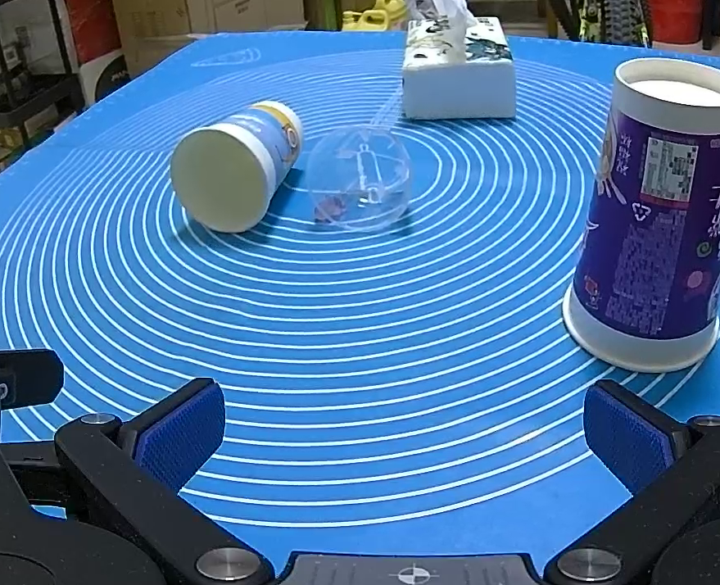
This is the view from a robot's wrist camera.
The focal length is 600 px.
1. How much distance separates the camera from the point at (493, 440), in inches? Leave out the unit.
9.5
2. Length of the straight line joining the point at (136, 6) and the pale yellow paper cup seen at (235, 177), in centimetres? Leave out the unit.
99.3
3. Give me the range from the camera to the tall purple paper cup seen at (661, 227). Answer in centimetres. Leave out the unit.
22.6
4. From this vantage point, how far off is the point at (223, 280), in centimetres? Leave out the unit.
34.4
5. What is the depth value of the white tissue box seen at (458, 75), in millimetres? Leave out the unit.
453
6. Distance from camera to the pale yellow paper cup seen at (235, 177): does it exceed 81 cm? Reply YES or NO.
NO.
